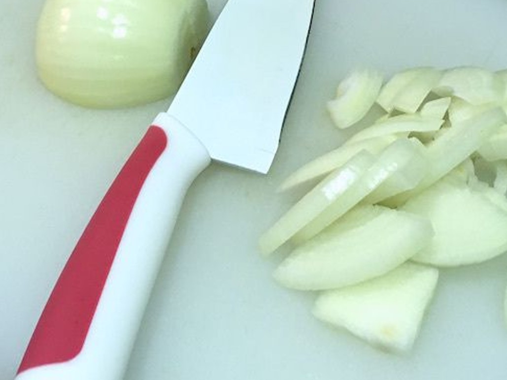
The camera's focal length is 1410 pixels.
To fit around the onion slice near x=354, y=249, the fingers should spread 24 mm.
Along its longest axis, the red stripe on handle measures 96 mm.
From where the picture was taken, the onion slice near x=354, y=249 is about 495 mm away.
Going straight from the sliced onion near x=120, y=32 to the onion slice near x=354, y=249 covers 128 mm.
